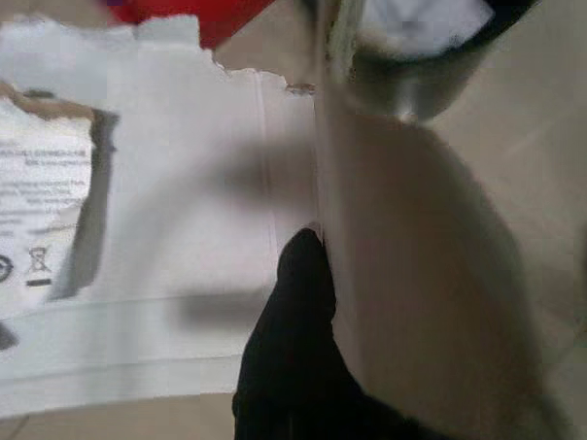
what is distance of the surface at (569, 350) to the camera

Approx. 49.8 cm

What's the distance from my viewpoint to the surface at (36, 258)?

Approx. 12.9 cm

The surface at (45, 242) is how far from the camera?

Approx. 13.0 cm

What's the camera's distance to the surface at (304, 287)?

Approx. 7.4 cm

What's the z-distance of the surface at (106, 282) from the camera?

Approx. 13.2 cm

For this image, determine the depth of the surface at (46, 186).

Approx. 13.2 cm

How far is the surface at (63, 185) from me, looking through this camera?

Approx. 13.2 cm

